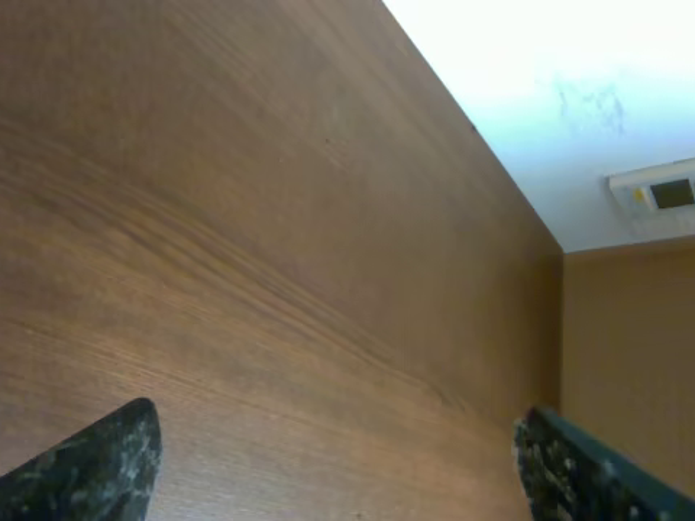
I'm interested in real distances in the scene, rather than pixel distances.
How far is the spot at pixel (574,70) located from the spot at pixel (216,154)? I get 49.4 cm.
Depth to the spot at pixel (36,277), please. It's roughly 25.9 cm from the lens.
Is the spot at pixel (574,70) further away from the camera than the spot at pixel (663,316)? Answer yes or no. no
